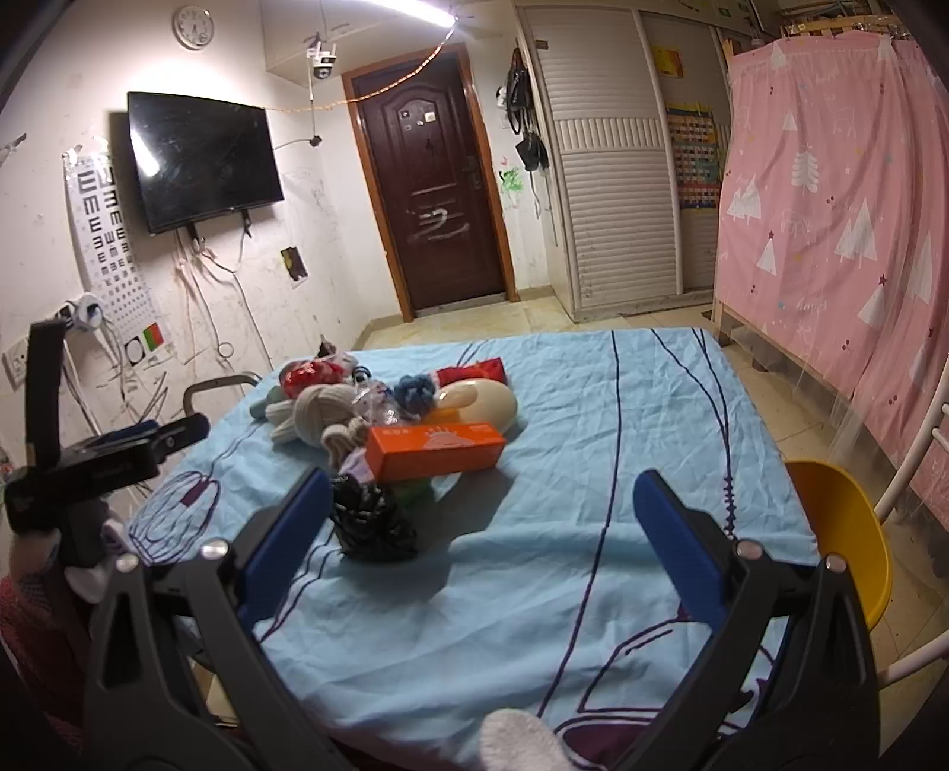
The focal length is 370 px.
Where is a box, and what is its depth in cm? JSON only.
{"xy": [400, 454], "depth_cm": 19.9}
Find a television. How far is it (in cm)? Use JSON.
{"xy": [229, 156], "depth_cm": 106.9}
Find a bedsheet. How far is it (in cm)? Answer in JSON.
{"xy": [535, 598], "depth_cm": 15.7}
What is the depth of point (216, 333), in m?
1.11
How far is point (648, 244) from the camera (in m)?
1.95
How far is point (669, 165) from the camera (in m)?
1.70
